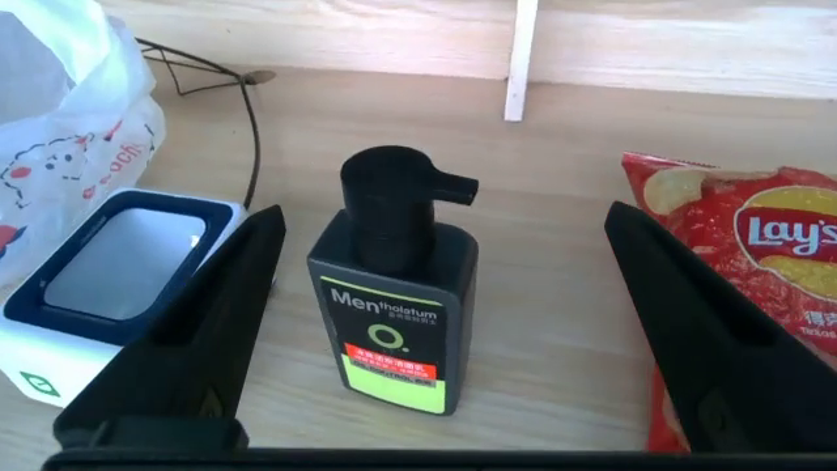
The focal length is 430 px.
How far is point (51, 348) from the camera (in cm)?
18.8
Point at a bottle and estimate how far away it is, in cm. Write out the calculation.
Position in the image: (390, 259)
Edges: (310, 270), (473, 285)
Size in pixels = √((473 - 310)² + (285 - 270)²) = 164 px
Real size ≈ 6.4 cm
Depth = focal length · real size / size in pixels = 430 · 6.4 / 164 = 16.8 cm
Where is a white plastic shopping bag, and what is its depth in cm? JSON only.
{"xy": [83, 124], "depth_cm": 32.3}
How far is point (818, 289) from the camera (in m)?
0.184
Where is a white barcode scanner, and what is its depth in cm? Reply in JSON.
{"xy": [92, 298], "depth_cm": 20.9}
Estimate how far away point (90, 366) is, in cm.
18.5
